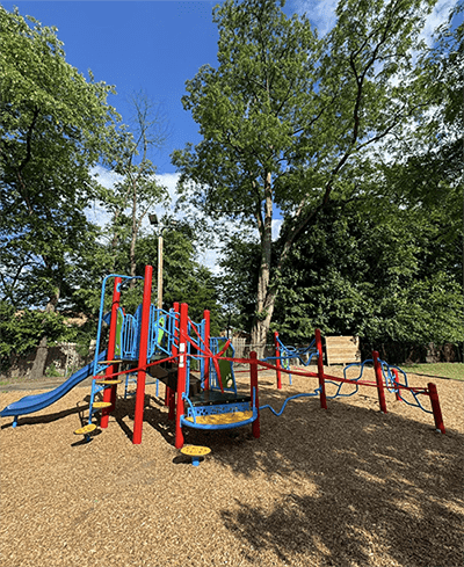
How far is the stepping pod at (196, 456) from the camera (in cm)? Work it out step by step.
Edge pixels: (181, 448), (198, 464)
Real span ≈ 31.3 cm
Span in pixels = √((198 - 181)² + (464 - 448)²) = 23 px
Focal length ≈ 280 px
Depth = focal length · real span / span in pixels = 280 · 31.3 / 23 = 381.0 cm
